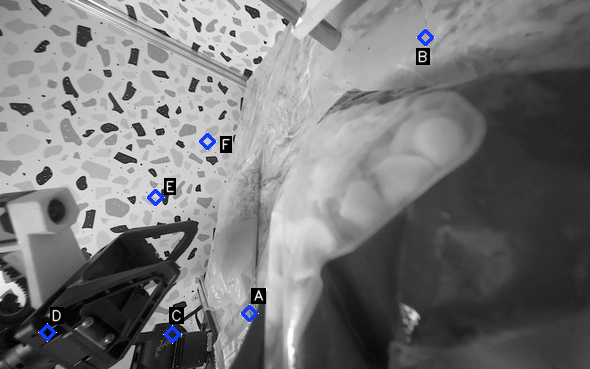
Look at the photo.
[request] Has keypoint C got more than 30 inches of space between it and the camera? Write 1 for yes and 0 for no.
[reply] 0
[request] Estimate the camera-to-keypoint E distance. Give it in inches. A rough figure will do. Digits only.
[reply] 28
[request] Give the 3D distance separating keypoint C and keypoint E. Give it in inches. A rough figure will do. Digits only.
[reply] 17
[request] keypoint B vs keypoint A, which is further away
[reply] keypoint B
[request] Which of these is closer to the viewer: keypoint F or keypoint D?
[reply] keypoint D
